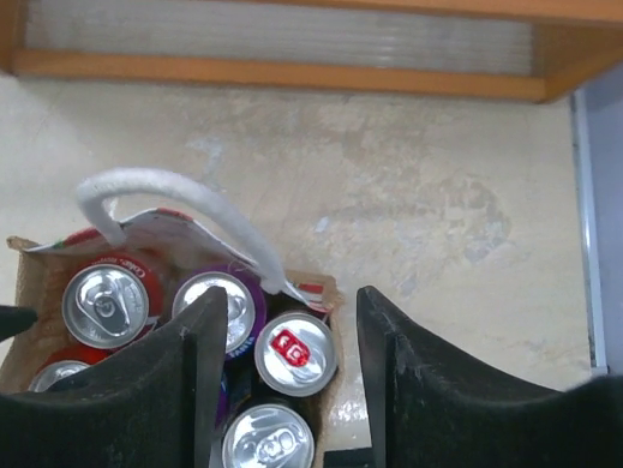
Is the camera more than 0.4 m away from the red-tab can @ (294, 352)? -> Nope.
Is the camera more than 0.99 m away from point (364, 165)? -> Nope.
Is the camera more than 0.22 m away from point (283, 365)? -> Yep.
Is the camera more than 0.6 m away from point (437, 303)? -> Nope.
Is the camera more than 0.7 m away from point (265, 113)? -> Nope.
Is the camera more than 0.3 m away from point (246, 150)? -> Yep.
